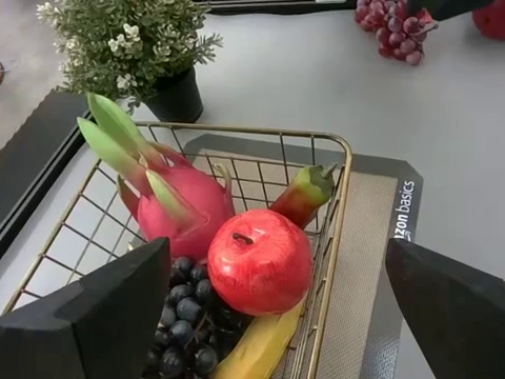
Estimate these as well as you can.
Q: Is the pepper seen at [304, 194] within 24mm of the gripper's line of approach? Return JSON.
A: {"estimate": false}
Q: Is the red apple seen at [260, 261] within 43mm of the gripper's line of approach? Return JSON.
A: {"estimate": false}
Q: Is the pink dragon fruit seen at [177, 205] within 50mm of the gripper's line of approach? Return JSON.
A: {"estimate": false}
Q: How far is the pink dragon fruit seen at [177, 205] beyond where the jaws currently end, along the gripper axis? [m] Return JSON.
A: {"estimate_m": 0.157}
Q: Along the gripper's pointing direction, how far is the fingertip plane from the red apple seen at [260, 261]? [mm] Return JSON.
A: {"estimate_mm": 108}
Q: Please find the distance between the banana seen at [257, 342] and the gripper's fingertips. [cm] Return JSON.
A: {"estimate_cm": 18.9}
